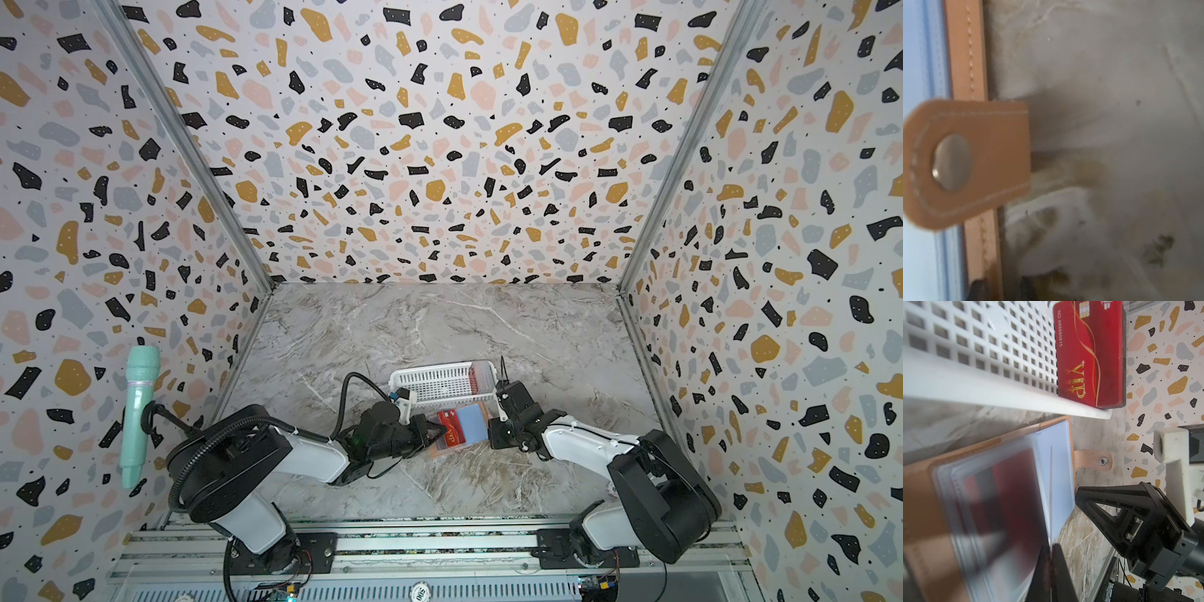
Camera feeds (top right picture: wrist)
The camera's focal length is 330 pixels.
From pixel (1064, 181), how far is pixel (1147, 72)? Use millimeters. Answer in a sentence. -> Between pixel (1064, 181) and pixel (1147, 72), the distance is 35 mm.
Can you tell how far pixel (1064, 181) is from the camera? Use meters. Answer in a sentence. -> Relative to the camera, pixel (1064, 181) sits at a depth of 0.097 m.
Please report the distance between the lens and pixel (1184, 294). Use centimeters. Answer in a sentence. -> The range from the camera to pixel (1184, 294) is 9.7 cm.
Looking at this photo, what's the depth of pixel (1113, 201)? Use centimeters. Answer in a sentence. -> In this image, the depth of pixel (1113, 201) is roughly 9.6 cm.
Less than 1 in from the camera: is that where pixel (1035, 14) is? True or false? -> false
